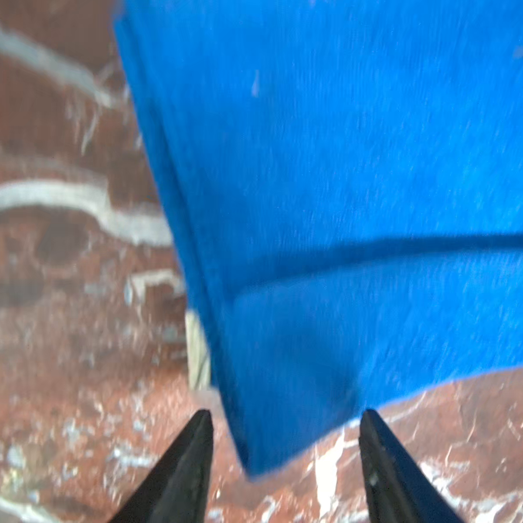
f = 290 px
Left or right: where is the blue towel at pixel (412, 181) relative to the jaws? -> Confirmed: right.
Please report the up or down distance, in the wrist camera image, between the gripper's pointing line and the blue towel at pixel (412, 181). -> I'd say 7 cm up.
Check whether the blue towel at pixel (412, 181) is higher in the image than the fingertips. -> Yes.
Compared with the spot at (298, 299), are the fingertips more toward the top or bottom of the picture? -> The fingertips are closer to the bottom edge than the spot at (298, 299).
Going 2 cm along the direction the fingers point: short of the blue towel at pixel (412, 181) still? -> yes
